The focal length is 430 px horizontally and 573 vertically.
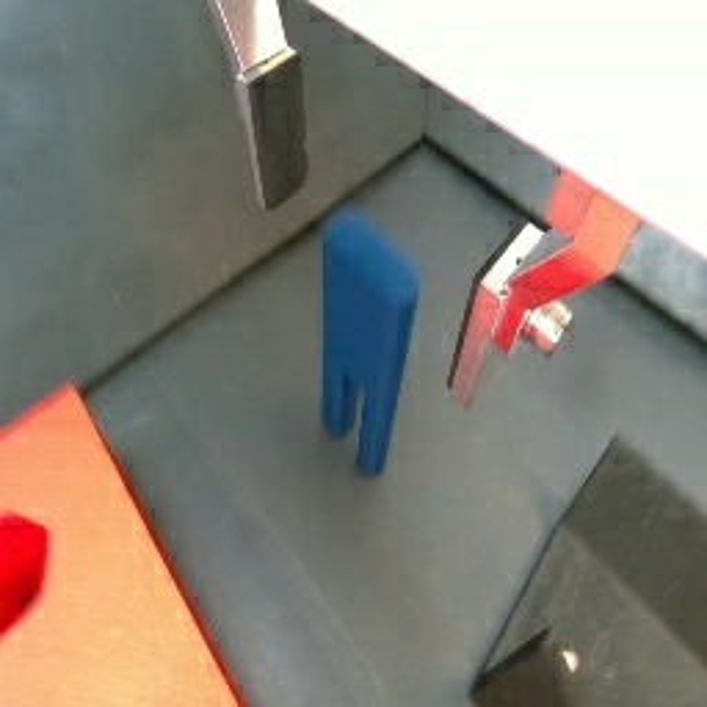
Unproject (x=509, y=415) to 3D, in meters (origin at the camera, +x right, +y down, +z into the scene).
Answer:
(0.093, 0.026, 0.243)

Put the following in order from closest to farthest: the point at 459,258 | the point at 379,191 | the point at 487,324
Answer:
the point at 487,324, the point at 459,258, the point at 379,191

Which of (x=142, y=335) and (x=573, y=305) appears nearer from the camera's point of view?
(x=142, y=335)

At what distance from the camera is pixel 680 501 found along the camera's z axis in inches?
7.25

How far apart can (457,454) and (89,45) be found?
0.824ft

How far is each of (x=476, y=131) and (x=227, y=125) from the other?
0.630ft

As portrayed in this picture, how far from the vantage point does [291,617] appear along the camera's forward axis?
0.188 m

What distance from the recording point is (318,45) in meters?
0.296

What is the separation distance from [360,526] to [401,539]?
20mm

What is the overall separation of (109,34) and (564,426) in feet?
0.971

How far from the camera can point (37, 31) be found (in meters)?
0.210

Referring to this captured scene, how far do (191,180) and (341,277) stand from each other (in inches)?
5.53

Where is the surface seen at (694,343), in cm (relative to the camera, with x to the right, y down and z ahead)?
(22.6, -0.5, 27.6)

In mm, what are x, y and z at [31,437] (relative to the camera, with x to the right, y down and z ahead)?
(-122, 25, 167)

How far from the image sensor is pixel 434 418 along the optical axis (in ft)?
0.787

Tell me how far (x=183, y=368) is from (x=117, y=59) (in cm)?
13.0

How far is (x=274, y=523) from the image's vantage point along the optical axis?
0.207m

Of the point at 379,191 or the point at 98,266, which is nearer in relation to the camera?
the point at 98,266

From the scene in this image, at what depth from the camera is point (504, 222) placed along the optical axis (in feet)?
1.061

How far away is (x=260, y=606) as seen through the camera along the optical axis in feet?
0.621

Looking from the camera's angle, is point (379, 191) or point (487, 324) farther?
point (379, 191)

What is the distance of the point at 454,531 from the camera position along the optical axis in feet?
0.689

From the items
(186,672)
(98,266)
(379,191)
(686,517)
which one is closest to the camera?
(186,672)
